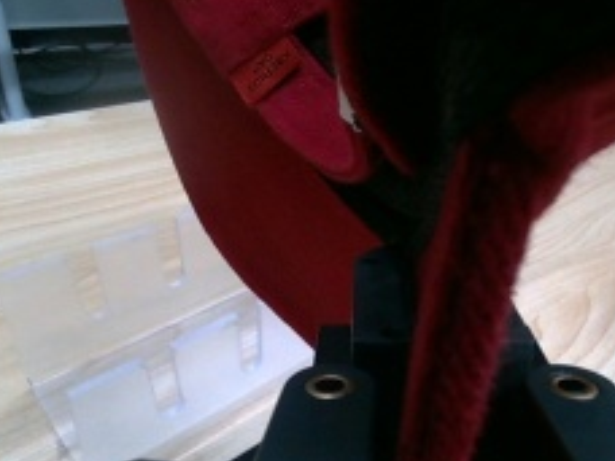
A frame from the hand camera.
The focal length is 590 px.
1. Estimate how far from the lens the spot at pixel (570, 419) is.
2.6in
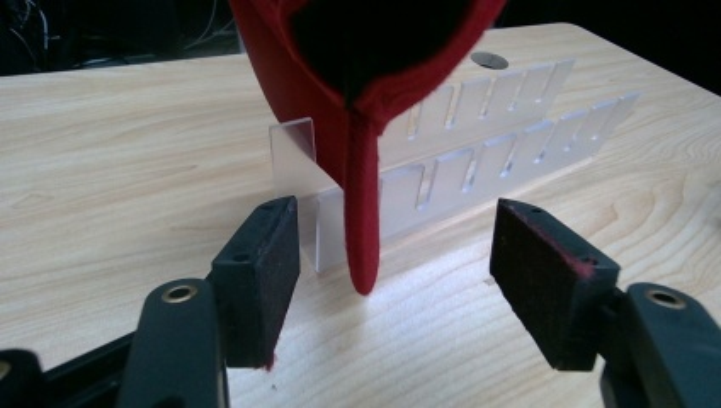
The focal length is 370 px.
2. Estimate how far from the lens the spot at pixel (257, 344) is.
3.0in
